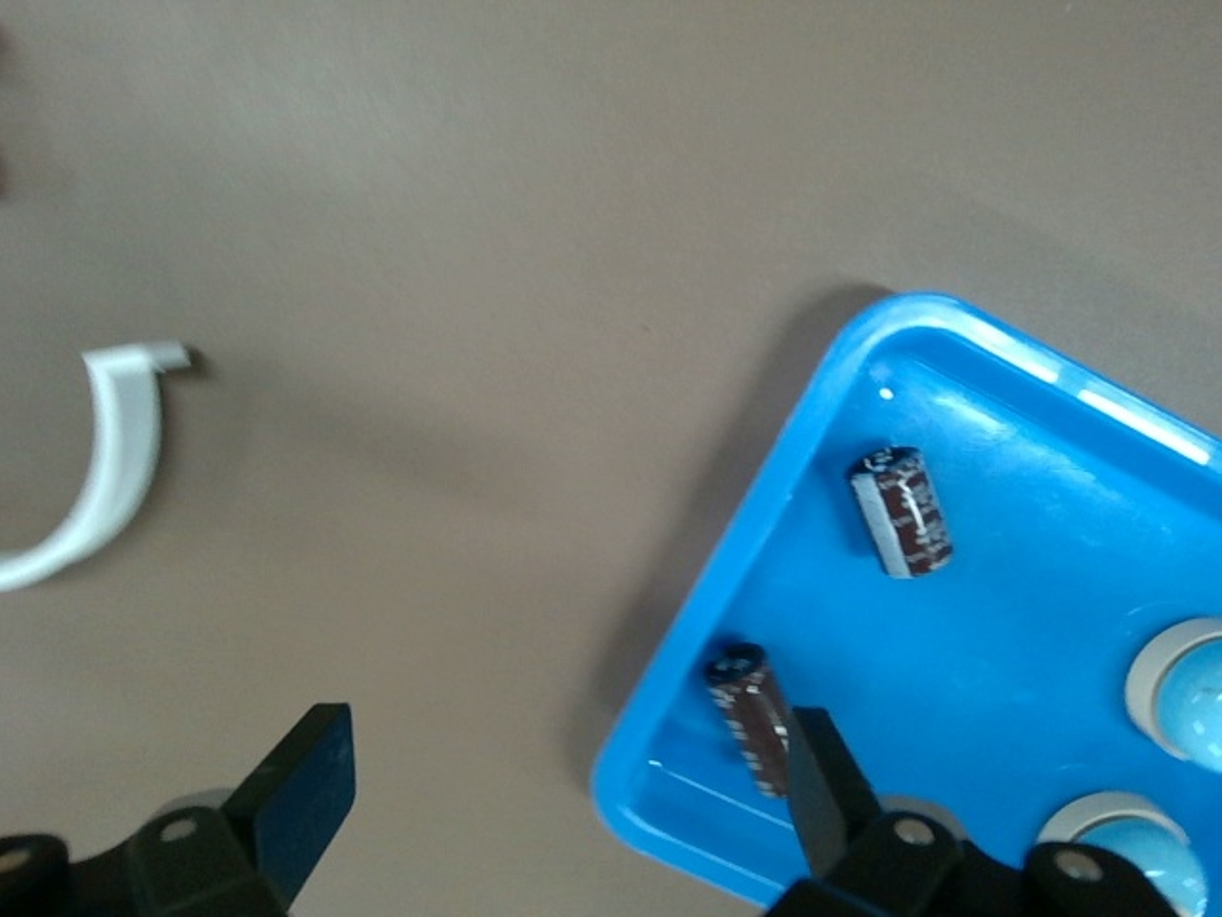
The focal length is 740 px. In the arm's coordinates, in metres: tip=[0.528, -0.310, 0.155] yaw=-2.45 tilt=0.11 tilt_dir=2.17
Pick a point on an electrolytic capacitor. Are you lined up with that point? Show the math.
Electrolytic capacitor: at (892, 486)
Where the gripper would land: (597, 537)
Gap right in the image ≈ 0.114 m
Gap up in the image ≈ 0.029 m
Image right, in the arm's axes = (cos(yaw), sin(yaw)) = (cos(-2.45), sin(-2.45)) = (-0.770, -0.638)
Image up, in the arm's axes = (-sin(yaw), cos(yaw)) = (0.638, -0.770)
Move = gap right · image right + gap up · image up = 0.114 · (-0.770, -0.638) + 0.029 · (0.638, -0.770) = (-0.069, -0.095) m
Target = tip + move = (0.528, -0.310) + (-0.069, -0.095) = (0.459, -0.405) m
Length of the move = √((-0.069)² + (-0.095)²) = 0.117 m
Lined up (within 0.02 m)? 0.117 ≥ 0.02, so no
